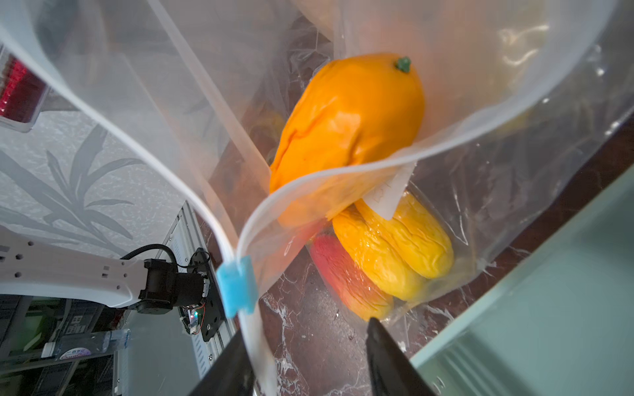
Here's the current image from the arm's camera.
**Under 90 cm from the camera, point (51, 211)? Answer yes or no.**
yes

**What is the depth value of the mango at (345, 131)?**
10.1 cm.

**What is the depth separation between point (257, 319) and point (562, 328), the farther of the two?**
Roughly 9.0 cm farther from the camera.

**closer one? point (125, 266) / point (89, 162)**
The nearer one is point (125, 266).

